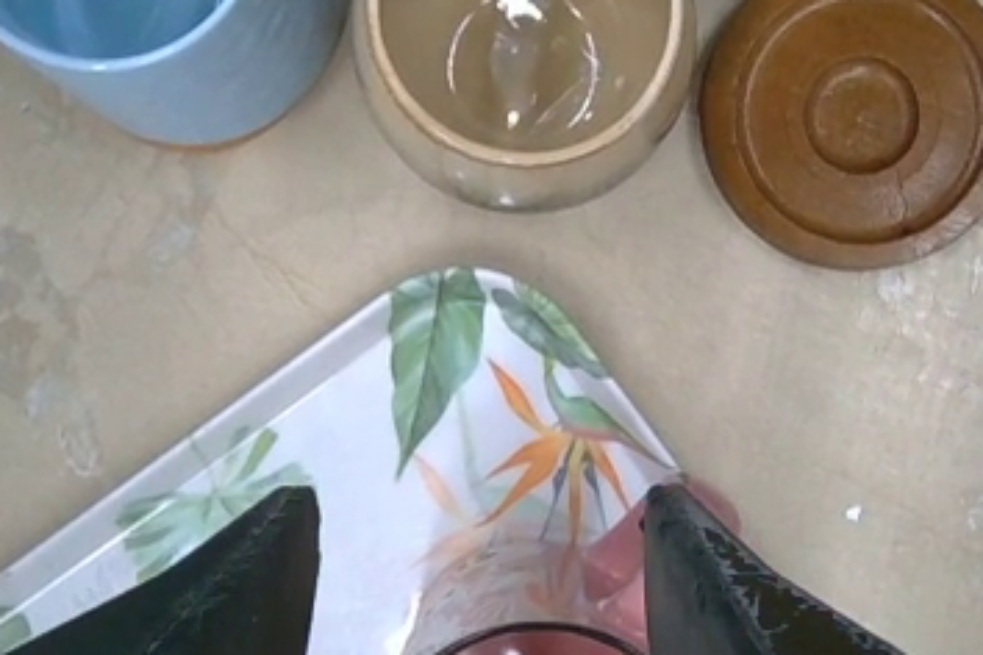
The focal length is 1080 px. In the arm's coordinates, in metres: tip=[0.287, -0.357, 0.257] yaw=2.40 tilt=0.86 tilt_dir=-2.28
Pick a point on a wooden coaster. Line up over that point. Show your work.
Wooden coaster: pixel (862, 84)
Where the gripper would land: (531, 421)
Error right in the picture ≈ 0.115 m
Error up in the picture ≈ 0.117 m
Picture right, in the arm's axes = (cos(yaw), sin(yaw)) = (cos(2.40), sin(2.40)) = (-0.737, 0.675)
Picture up, in the arm's axes = (-sin(yaw), cos(yaw)) = (-0.675, -0.737)
Move = error right × picture right + error up × picture up = 0.115 × (-0.737, 0.675) + 0.117 × (-0.675, -0.737) = (-0.164, -0.009) m
Goal = tip + move = (0.287, -0.357) + (-0.164, -0.009) = (0.123, -0.366) m
Distance to move = √((-0.164)² + (-0.009)²) = 0.164 m
Lined up before moving (within 0.02 m)? 0.164 ≥ 0.02, so no
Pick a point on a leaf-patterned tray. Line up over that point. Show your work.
Leaf-patterned tray: pixel (454, 417)
Where the gripper would land: (531, 421)
Error right in the picture ≈ -0.027 m
Error up in the picture ≈ 0.001 m
Picture right, in the arm's axes = (cos(yaw), sin(yaw)) = (cos(2.40), sin(2.40)) = (-0.737, 0.675)
Picture up, in the arm's axes = (-sin(yaw), cos(yaw)) = (-0.675, -0.737)
Move = error right × picture right + error up × picture up = -0.027 × (-0.737, 0.675) + 0.001 × (-0.675, -0.737) = (0.019, -0.019) m
Goal = tip + move = (0.287, -0.357) + (0.019, -0.019) = (0.306, -0.376) m
Distance to move = √(0.019² + (-0.019)²) = 0.027 m
Lined up before moving (within 0.02 m)? 0.027 ≥ 0.02, so no
